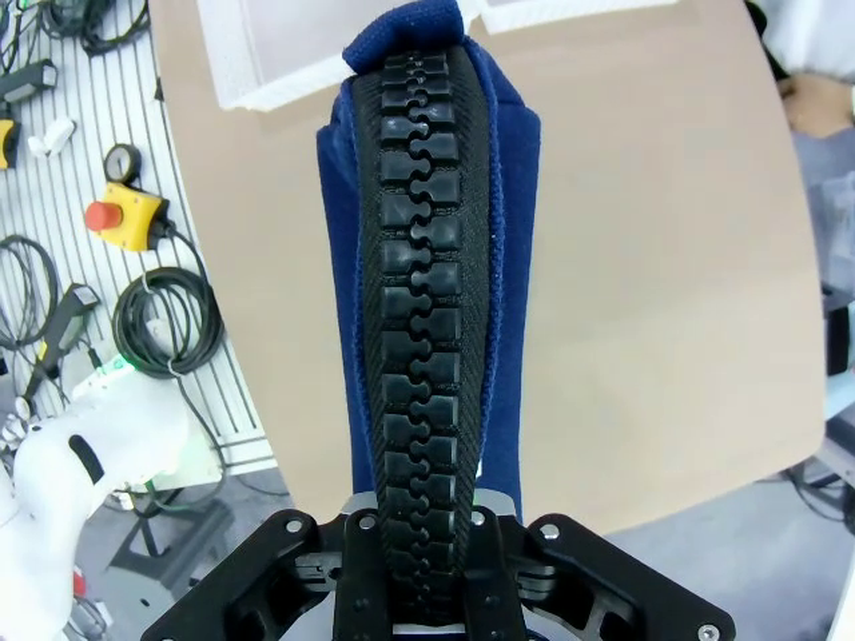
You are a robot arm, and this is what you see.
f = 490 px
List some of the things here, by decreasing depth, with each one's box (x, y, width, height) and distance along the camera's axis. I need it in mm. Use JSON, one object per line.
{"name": "black pressure gauge", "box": [104, 144, 38, 42], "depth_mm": 538}
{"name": "white plastic tray", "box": [198, 0, 479, 111], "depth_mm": 389}

